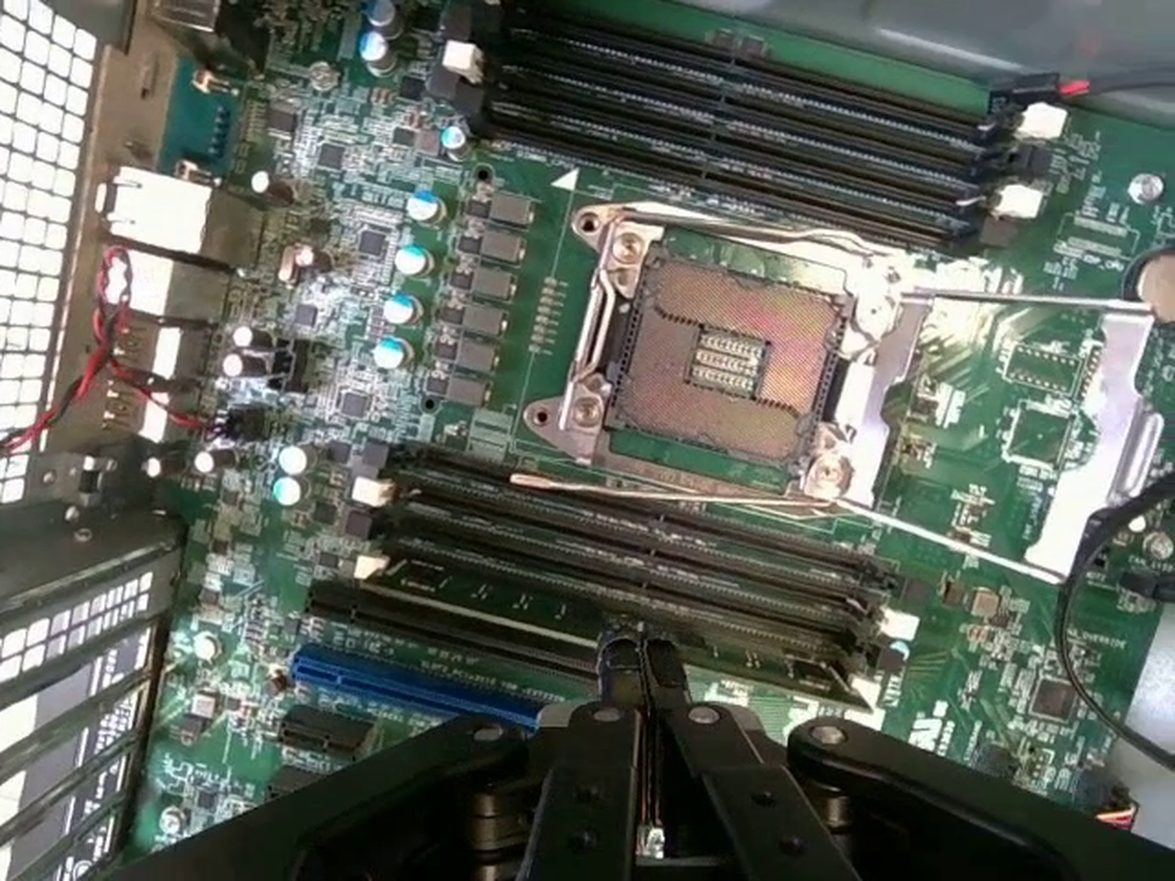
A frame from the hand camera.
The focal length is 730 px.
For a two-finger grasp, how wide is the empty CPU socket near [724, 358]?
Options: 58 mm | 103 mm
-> 58 mm
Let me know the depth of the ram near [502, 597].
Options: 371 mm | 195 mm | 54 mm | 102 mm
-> 195 mm
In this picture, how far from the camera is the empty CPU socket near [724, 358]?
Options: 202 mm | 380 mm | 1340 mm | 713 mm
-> 202 mm
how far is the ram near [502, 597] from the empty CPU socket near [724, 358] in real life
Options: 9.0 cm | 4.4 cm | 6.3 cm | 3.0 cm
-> 9.0 cm
